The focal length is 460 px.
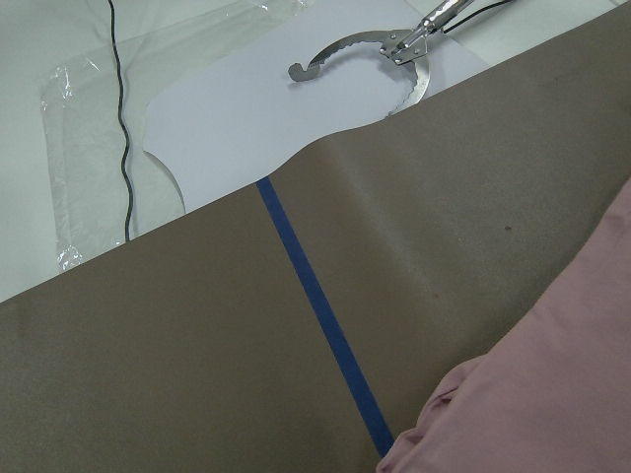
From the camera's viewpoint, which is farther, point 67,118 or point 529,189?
point 67,118

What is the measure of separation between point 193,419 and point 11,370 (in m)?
0.14

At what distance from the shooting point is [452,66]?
1.565 ft

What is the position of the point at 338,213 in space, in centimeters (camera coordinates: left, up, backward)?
(-1.5, 1.7, -30.3)

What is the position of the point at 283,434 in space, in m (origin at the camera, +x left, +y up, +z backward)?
(0.018, -0.105, -0.247)

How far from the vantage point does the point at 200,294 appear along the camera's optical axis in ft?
0.97

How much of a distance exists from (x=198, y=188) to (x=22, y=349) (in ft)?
0.73

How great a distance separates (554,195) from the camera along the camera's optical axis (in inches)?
10.98

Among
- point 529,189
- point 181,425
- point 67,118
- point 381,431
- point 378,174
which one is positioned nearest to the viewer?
point 381,431

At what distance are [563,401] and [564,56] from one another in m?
0.24

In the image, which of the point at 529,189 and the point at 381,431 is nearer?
the point at 381,431

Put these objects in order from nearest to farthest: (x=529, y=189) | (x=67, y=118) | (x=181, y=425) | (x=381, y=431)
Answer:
(x=381, y=431)
(x=181, y=425)
(x=529, y=189)
(x=67, y=118)

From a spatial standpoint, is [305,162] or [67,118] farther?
[67,118]

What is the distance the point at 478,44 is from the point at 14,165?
55.7 centimetres

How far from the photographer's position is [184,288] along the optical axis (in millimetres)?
301

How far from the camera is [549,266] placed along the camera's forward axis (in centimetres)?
26.0

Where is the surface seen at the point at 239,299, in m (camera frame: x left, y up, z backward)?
(0.049, -0.038, -0.290)

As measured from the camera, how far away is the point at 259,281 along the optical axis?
292mm

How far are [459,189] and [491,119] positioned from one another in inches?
2.38

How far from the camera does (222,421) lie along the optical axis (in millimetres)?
257

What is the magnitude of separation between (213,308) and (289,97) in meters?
0.30

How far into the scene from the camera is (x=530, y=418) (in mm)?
227

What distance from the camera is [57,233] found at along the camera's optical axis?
49.0cm
